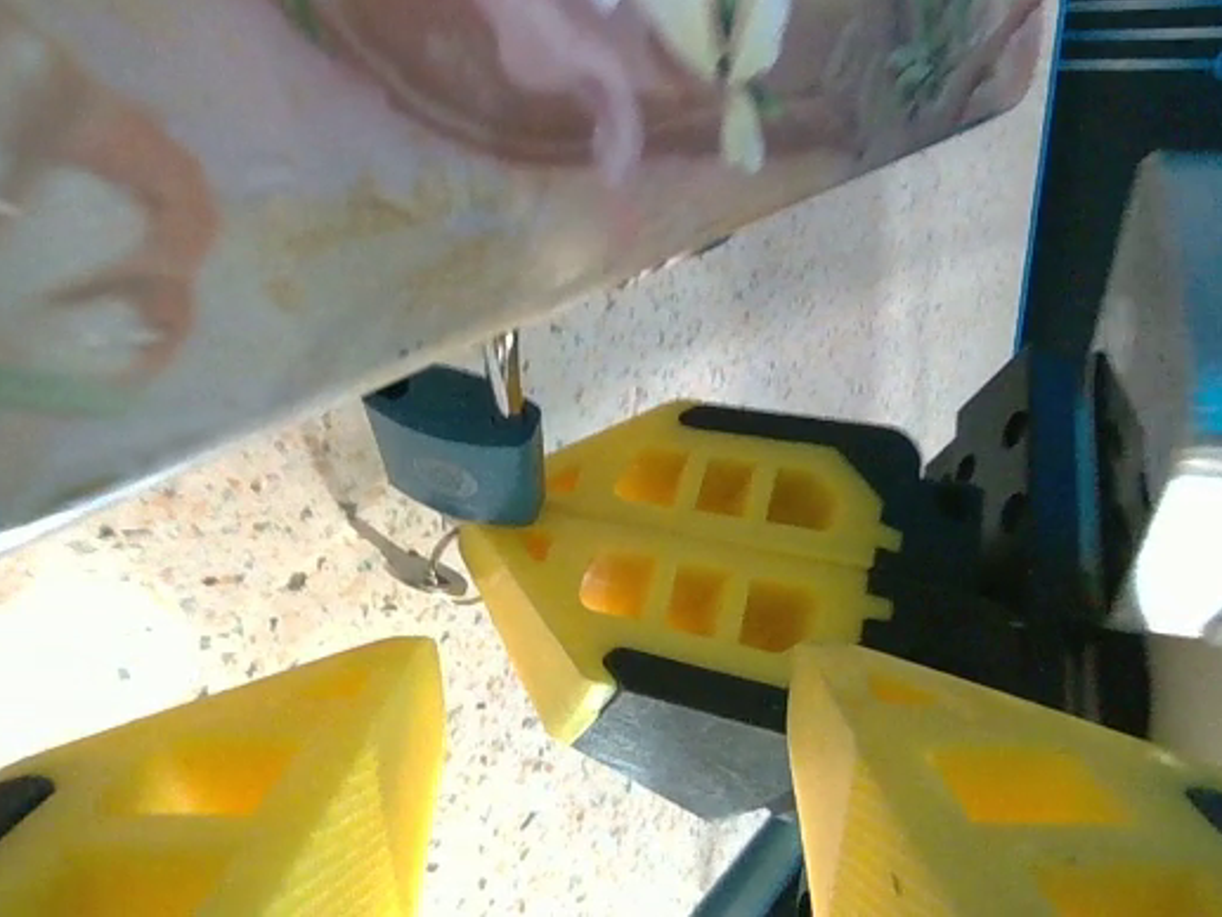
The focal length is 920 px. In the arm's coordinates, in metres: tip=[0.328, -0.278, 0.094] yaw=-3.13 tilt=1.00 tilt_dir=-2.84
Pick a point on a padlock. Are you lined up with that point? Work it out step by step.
Padlock: pixel (457, 433)
Spot straight below the gripper: (171, 505)
Gap right in the picture ≈ 0.017 m
Gap up in the picture ≈ 0.016 m
Picture right, in the arm's axes = (cos(yaw), sin(yaw)) = (cos(-3.13), sin(-3.13)) = (-1.000, -0.012)
Picture up, in the arm's axes = (-sin(yaw), cos(yaw)) = (0.012, -1.000)
Move = gap right · picture right + gap up · picture up = 0.017 · (-1.000, -0.012) + 0.016 · (0.012, -1.000) = (-0.017, -0.016) m
New position = tip + move = (0.328, -0.278) + (-0.017, -0.016) = (0.311, -0.294) m
Length of the move = √((-0.017)² + (-0.016)²) = 0.023 m
Lined up (within 0.02 m)? 0.023 ≥ 0.02, so no
